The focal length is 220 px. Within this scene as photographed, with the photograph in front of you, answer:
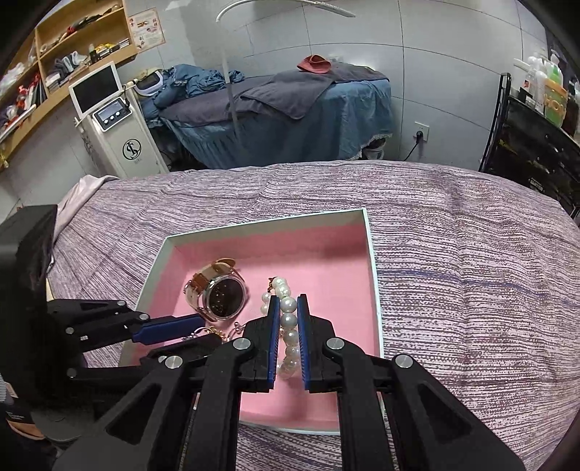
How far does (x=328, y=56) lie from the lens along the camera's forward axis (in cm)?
93.0

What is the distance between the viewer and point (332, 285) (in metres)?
0.180

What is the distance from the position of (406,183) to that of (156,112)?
191.6 centimetres

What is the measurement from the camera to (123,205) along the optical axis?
392mm

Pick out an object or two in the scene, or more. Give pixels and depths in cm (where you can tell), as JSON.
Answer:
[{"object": "pearl bracelet", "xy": [288, 320]}, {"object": "blue massage bed", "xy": [290, 137], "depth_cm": 69.3}, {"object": "tan-strapped watch", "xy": [224, 295], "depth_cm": 17.4}, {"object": "purple cover", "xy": [453, 275], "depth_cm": 14.7}, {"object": "white machine", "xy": [115, 134], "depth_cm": 89.8}]

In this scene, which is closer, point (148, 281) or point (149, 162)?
point (148, 281)

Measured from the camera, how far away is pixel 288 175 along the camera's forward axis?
1.017 feet

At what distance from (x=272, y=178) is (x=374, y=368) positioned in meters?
0.282

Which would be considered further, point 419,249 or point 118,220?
point 118,220

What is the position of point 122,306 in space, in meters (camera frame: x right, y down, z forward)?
(-0.129, 0.048, 0.132)

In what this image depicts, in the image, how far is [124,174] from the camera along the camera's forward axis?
106.0 centimetres

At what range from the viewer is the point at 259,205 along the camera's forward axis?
27.5 cm

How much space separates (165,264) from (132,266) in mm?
118

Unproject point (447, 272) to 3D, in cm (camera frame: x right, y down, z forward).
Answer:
(13.1, 2.4, 15.0)

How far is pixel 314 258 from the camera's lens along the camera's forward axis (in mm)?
200

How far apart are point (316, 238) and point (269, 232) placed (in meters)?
0.041

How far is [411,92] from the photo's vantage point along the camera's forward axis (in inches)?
30.94
